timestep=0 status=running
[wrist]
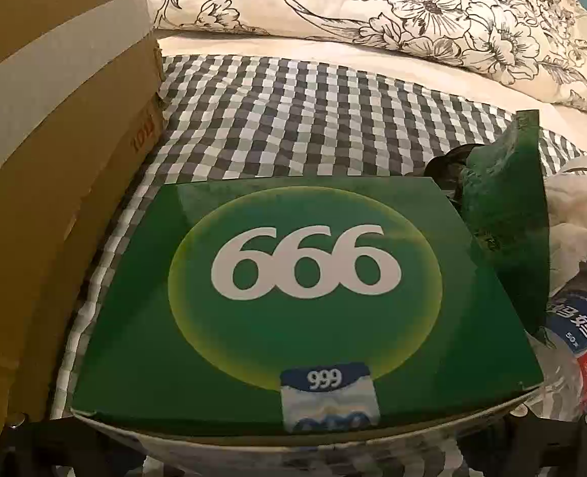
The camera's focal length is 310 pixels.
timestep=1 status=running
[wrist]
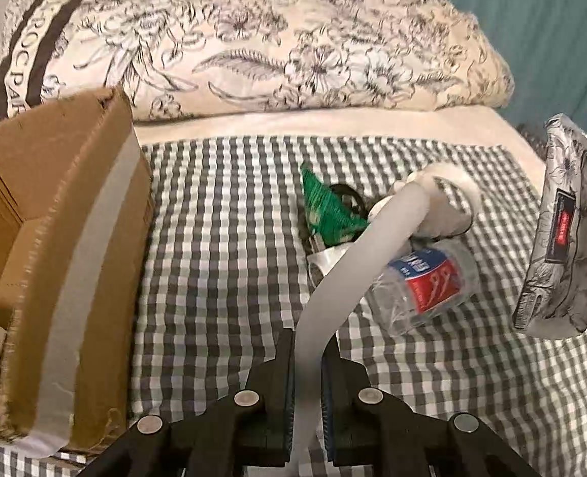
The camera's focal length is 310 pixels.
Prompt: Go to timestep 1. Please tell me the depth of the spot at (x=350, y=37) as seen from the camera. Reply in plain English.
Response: It's roughly 44.2 centimetres from the lens.

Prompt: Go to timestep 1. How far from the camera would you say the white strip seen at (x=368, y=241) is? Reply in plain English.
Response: Depth: 10.6 centimetres.

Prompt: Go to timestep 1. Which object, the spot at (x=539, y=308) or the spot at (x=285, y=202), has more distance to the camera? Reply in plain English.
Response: It's the spot at (x=285, y=202).

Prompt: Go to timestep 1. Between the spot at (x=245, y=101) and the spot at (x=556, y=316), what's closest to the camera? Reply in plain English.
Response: Pretty sure it's the spot at (x=556, y=316).

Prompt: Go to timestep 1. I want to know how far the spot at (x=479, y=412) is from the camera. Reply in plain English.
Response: 20.4 centimetres, roughly.

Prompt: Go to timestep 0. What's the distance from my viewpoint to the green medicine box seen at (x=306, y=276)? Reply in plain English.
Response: It's roughly 7.6 centimetres from the lens.

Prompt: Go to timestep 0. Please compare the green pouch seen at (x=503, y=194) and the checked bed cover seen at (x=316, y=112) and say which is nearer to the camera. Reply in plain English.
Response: The green pouch is nearer the lens.

